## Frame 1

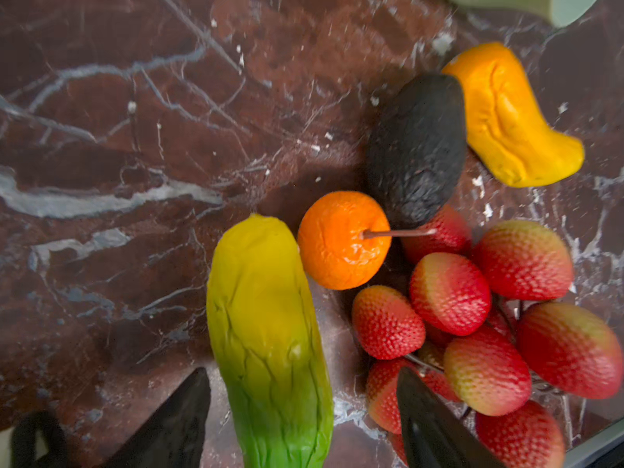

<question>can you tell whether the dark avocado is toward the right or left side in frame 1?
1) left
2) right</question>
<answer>2) right</answer>
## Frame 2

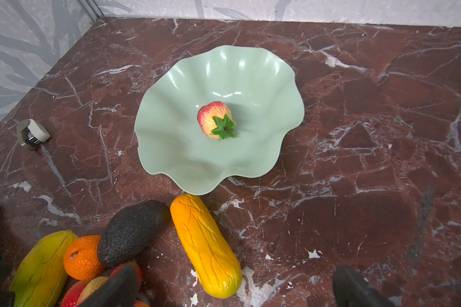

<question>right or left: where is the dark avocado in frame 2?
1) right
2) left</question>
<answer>2) left</answer>
